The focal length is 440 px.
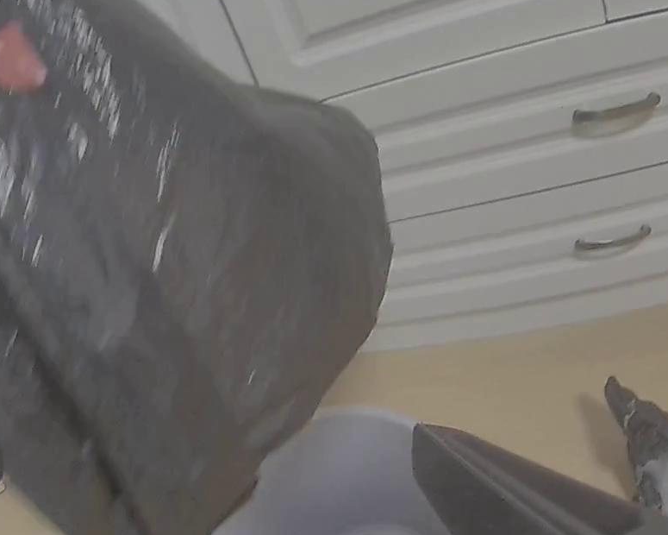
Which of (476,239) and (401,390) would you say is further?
(401,390)

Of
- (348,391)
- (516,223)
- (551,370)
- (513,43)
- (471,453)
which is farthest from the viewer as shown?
(348,391)

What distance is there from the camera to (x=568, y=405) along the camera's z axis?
614 mm

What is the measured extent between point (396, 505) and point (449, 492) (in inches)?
17.55

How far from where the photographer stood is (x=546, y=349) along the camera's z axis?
69.3 cm

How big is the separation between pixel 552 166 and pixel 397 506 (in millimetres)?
423

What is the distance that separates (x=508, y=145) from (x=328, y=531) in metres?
0.497

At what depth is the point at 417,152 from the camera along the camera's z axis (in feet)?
1.765

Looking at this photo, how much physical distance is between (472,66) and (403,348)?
18.11 inches

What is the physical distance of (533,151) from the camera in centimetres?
52.6

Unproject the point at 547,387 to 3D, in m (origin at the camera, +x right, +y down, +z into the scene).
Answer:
(0.313, 0.173, 0.645)

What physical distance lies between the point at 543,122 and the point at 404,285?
291 millimetres

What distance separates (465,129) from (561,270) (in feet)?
0.870

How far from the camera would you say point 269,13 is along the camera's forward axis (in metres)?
0.439

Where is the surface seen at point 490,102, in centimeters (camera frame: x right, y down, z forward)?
(18.3, -17.8, 49.2)

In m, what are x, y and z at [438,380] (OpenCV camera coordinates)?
(0.165, 0.174, 0.710)

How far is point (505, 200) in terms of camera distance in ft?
1.876

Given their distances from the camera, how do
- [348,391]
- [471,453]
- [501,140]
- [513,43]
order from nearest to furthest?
[471,453], [513,43], [501,140], [348,391]

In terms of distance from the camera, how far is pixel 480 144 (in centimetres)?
52.6

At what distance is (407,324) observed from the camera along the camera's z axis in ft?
2.393

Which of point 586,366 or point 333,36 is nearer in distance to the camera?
point 333,36

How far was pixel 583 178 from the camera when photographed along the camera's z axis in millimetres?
543

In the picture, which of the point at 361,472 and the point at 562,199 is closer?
the point at 361,472
